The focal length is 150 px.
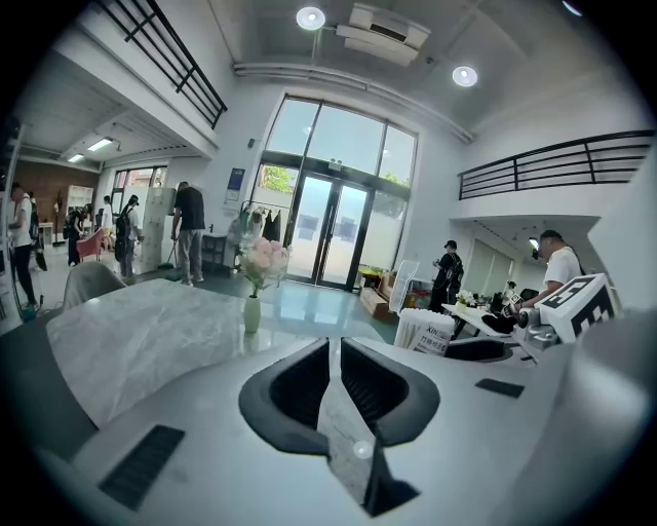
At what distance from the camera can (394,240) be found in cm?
350.3

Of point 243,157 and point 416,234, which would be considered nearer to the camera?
point 243,157

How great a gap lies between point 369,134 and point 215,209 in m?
3.778

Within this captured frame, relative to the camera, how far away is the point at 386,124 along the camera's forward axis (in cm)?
298.3

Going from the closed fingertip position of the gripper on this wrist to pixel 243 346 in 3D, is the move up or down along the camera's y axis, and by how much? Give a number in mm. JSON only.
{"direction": "down", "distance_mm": 190}

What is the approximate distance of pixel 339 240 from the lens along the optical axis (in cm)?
330.6

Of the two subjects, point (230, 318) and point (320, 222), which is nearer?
point (230, 318)

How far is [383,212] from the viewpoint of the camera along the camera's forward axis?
3.350 meters

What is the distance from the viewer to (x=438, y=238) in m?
3.280

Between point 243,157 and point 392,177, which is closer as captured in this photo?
point 243,157

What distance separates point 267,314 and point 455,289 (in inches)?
119.31

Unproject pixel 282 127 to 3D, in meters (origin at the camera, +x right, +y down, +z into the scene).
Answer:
(-1.095, -3.012, 2.728)

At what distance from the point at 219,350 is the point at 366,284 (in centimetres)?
309.3

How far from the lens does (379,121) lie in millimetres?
2961

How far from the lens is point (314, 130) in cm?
283.9

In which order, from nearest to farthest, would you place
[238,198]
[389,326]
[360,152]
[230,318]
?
[230,318] < [389,326] < [238,198] < [360,152]

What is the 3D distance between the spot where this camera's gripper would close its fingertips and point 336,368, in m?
0.377

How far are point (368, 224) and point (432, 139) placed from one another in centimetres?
291.2

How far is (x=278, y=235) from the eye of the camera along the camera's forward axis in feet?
9.625

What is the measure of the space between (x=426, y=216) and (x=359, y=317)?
8.949 feet

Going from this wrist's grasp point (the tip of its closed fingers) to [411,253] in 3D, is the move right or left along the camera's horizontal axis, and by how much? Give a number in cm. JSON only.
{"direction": "right", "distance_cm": 176.8}

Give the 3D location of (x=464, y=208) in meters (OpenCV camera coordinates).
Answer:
(3.073, -1.277, 2.849)

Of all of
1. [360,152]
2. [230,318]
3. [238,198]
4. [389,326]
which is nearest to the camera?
[230,318]

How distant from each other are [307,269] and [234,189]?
2215 millimetres

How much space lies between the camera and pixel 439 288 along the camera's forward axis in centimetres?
251.3

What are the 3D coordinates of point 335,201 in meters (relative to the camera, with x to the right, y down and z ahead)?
(0.067, -1.296, 3.162)

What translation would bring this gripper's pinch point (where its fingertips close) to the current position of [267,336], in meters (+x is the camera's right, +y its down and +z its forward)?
(-0.220, 0.189, 0.351)
